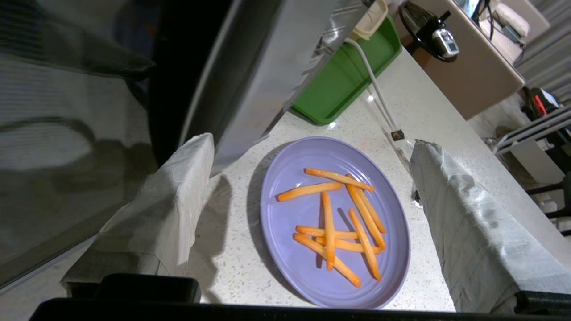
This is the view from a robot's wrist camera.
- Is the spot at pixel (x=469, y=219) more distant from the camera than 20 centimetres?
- No
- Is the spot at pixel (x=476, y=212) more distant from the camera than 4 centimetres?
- Yes
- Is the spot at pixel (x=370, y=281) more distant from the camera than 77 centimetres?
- No
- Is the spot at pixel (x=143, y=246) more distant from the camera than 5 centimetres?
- Yes
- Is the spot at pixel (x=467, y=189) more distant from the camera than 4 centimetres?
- Yes
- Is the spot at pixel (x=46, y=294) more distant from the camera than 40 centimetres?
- No
